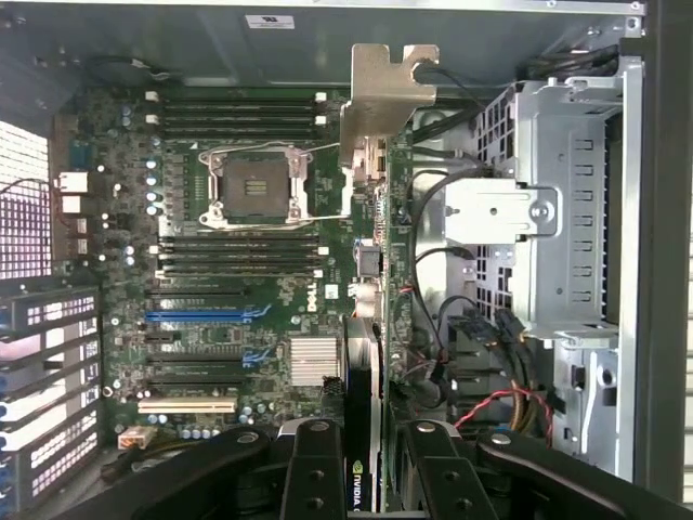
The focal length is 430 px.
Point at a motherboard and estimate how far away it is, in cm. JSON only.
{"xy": [249, 272], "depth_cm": 38.8}
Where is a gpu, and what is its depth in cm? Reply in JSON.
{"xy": [364, 358], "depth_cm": 13.9}
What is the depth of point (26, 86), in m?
0.292
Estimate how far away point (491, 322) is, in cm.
36.8
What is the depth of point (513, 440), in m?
0.099
